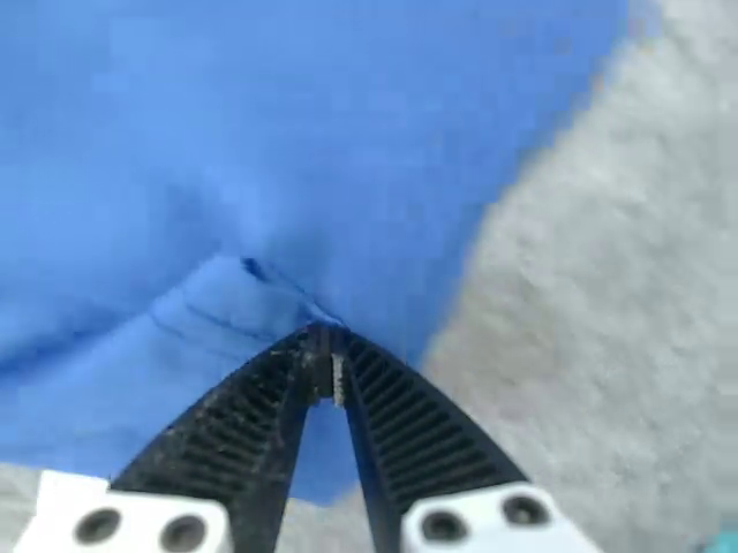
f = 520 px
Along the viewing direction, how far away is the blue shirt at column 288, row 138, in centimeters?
Roughly 11.6 centimeters.

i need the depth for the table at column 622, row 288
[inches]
Estimated at 5.1 inches.

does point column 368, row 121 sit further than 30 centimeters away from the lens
No

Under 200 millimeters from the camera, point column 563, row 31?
Yes

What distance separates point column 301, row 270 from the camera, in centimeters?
Around 12.7 centimeters.

